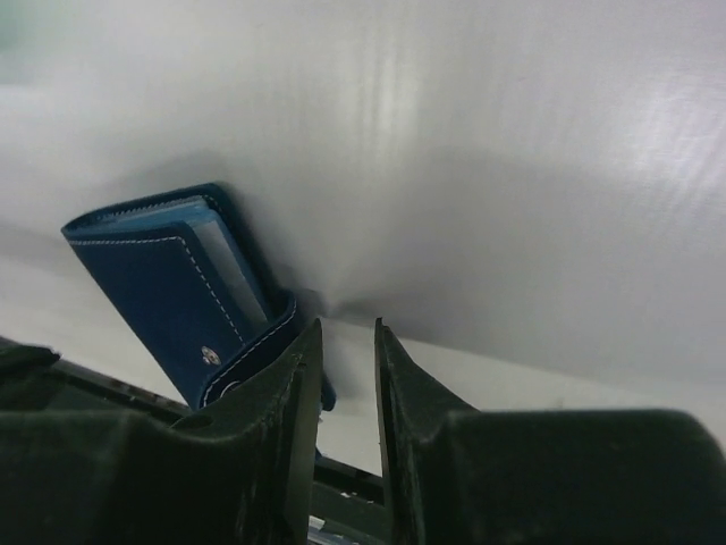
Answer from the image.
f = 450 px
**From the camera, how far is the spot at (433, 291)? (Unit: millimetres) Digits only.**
136

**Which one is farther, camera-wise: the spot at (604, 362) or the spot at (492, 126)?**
spot at (604, 362)

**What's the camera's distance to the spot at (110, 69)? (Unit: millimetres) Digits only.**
129

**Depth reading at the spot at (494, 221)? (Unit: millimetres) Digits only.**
116

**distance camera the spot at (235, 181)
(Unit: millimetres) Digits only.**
137

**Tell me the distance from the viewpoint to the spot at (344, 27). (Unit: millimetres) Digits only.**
101

